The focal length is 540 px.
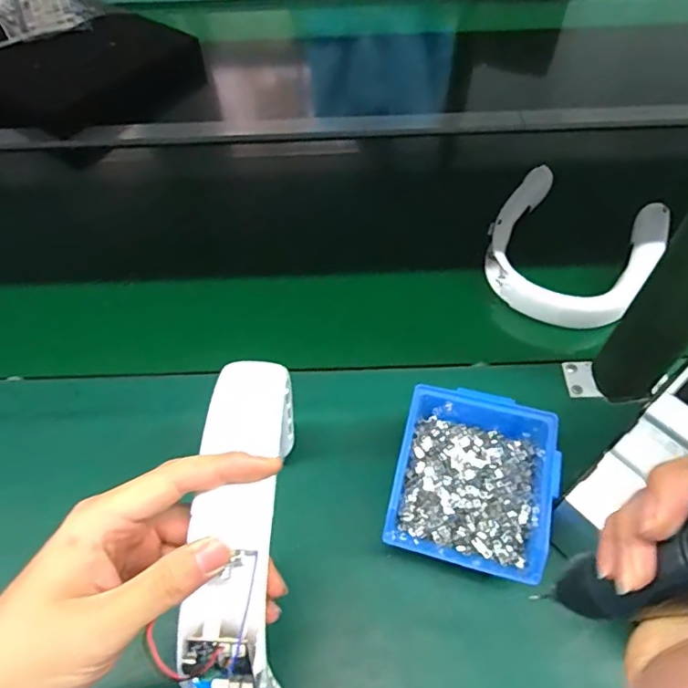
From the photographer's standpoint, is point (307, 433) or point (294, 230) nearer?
point (307, 433)

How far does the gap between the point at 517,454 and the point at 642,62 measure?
112.8 cm

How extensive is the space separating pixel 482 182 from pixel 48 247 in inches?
48.85

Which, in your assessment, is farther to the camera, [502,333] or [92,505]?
[502,333]

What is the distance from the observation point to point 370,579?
453mm

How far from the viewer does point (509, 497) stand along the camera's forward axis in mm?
457

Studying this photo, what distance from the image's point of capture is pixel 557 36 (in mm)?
1121

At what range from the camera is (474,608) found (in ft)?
1.417

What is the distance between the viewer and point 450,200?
1.453 m

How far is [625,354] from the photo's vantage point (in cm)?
50.6

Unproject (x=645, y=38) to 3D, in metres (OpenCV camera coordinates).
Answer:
(0.635, -0.642, 1.131)

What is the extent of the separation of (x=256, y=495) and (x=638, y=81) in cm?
136.6

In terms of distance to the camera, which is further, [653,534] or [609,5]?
[609,5]

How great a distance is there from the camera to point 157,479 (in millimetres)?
268

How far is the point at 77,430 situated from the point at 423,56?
68.08 inches

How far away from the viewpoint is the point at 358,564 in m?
0.461

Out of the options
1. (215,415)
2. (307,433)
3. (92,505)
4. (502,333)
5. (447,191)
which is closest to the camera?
(92,505)

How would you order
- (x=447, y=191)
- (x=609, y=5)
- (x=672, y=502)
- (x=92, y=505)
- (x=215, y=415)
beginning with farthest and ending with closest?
(x=447, y=191) > (x=609, y=5) > (x=215, y=415) > (x=92, y=505) > (x=672, y=502)

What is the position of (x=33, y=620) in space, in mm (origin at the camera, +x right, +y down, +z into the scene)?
(-141, 126, 245)

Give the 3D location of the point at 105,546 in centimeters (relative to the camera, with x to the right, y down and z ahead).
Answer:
(-11.4, 9.7, 25.7)

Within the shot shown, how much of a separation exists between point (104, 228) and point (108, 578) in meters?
1.468

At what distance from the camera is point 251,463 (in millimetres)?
275

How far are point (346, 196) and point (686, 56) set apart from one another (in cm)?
82.9
